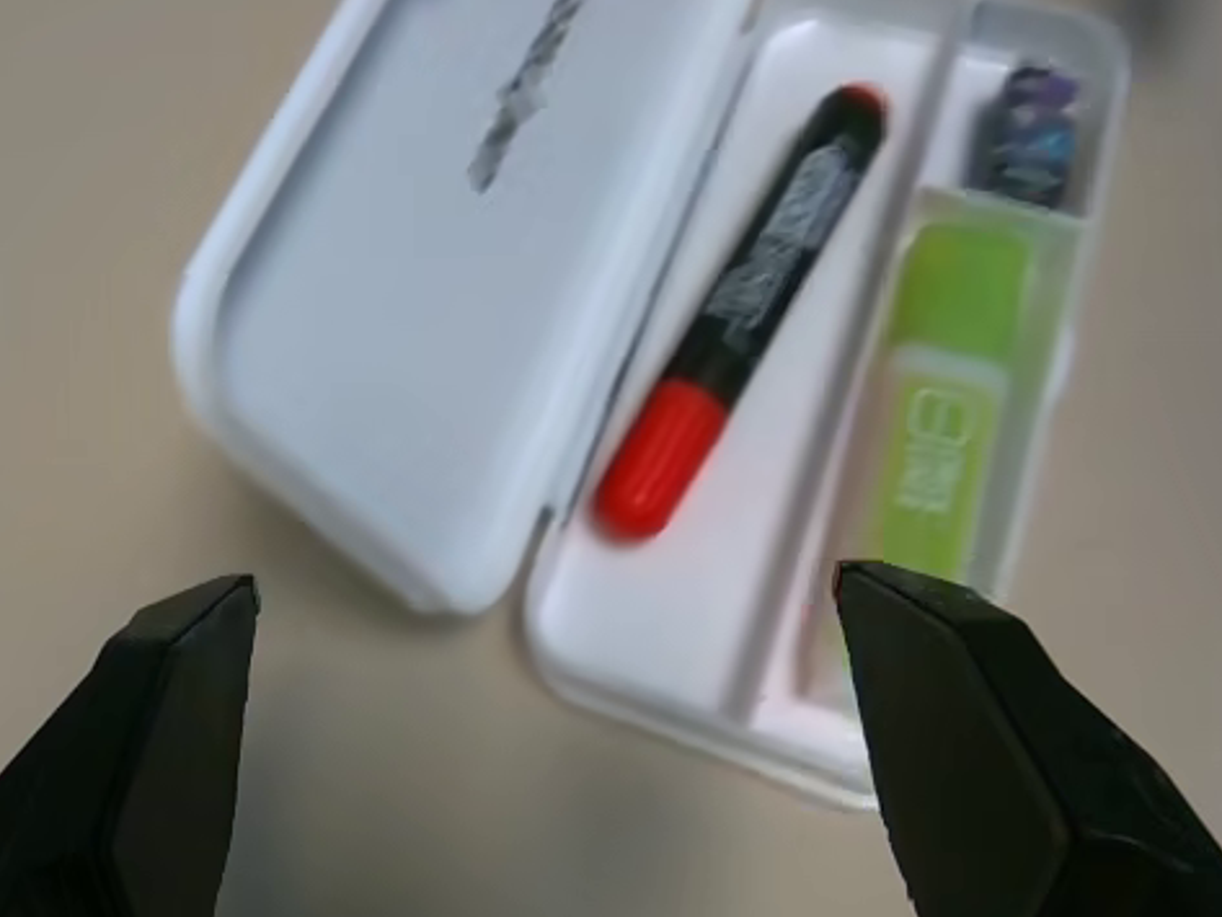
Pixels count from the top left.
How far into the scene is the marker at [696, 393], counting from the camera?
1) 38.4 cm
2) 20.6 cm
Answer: 2)
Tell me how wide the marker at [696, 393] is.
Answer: 1.6 cm.
